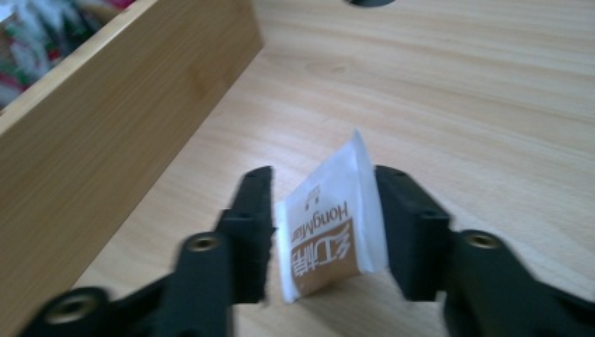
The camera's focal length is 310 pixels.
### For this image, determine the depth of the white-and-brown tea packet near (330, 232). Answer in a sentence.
From the lens, the white-and-brown tea packet near (330, 232) is about 9.1 cm away.

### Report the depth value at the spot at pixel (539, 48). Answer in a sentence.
The camera is separated from the spot at pixel (539, 48) by 18.8 cm.

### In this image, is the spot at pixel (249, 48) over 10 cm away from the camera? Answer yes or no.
yes

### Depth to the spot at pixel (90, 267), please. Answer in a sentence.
The camera sees the spot at pixel (90, 267) at a depth of 15.8 cm.

